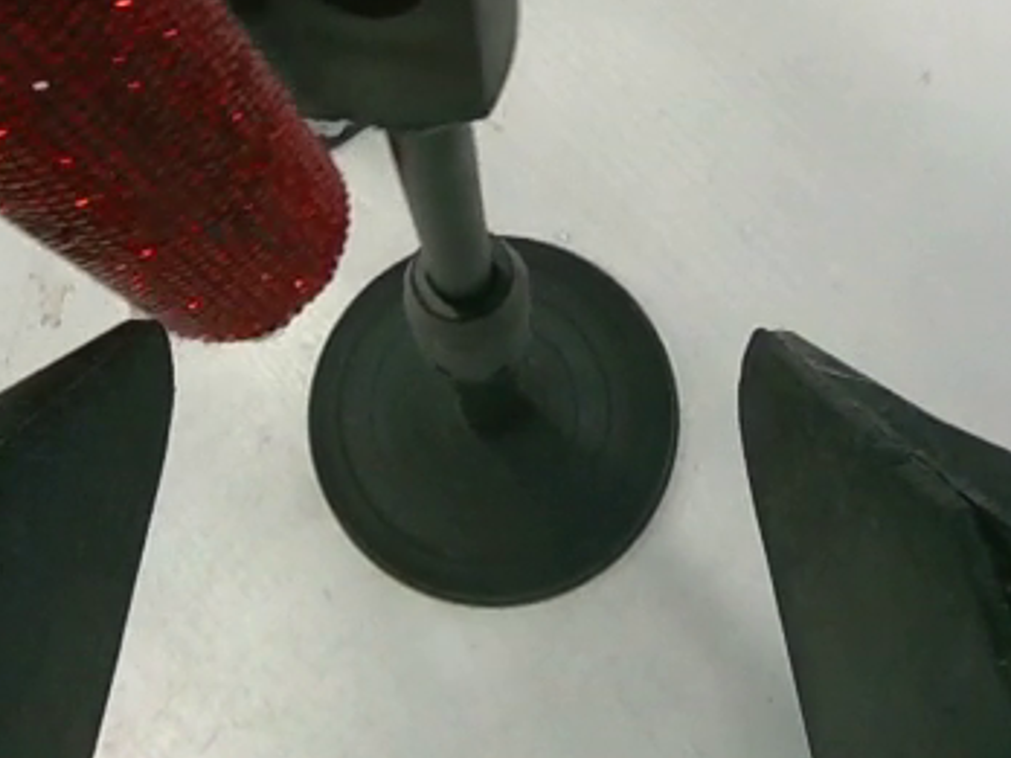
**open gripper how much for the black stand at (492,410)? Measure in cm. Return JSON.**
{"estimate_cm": 10.3}

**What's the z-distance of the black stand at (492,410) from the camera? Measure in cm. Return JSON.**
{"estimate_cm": 31.6}

